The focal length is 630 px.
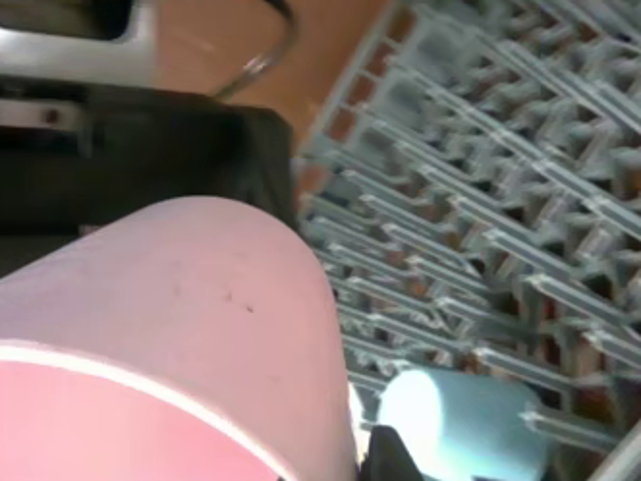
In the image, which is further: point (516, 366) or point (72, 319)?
point (516, 366)

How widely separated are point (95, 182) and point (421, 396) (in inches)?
9.02

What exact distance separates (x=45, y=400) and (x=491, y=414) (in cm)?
29.9

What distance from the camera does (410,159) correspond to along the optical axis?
2.107 ft

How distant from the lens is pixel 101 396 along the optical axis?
129 millimetres

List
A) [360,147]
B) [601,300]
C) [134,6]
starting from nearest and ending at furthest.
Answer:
[134,6] < [601,300] < [360,147]

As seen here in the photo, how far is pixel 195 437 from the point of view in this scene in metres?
0.135

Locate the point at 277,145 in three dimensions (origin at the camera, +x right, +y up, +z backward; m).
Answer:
(-0.015, 0.034, -0.223)

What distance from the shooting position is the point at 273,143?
0.222 m

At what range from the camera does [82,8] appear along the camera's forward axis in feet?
0.668

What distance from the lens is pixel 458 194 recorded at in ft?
1.773

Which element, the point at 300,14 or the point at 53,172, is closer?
the point at 53,172

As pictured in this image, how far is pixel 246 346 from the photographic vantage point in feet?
0.258

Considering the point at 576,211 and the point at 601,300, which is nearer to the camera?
the point at 601,300

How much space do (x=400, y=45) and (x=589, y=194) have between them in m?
0.292

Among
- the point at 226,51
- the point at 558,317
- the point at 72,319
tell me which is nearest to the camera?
the point at 72,319

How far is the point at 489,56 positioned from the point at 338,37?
0.341 meters

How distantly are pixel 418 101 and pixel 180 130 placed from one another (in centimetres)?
47.9

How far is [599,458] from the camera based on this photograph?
364mm

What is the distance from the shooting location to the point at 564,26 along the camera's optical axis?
0.517m

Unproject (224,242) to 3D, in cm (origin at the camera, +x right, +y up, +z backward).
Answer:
(-1.7, 0.0, -11.1)

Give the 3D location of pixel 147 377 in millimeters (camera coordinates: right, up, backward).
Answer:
(-17, -14, -64)

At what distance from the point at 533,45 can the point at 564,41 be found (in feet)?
0.086
